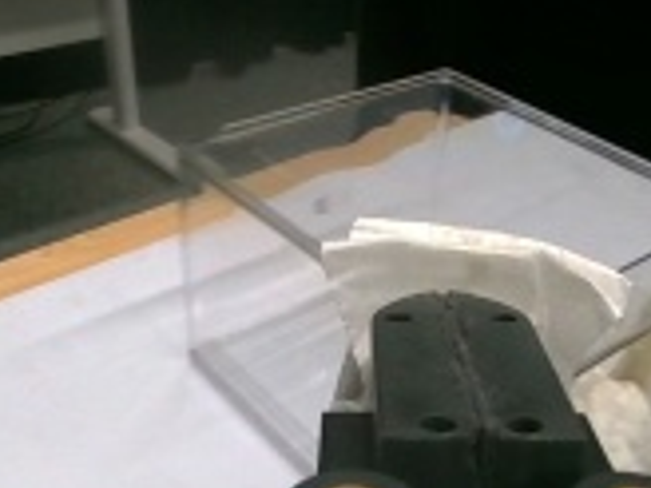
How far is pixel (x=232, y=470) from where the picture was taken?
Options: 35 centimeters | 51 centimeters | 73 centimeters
35 centimeters
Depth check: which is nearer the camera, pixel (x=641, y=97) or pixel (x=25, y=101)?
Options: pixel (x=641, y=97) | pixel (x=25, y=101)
pixel (x=641, y=97)
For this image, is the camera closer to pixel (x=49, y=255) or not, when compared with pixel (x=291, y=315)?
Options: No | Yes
No
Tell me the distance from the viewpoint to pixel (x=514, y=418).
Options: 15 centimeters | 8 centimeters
8 centimeters
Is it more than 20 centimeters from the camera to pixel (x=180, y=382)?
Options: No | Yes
Yes
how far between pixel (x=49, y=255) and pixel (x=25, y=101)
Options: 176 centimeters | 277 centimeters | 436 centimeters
176 centimeters
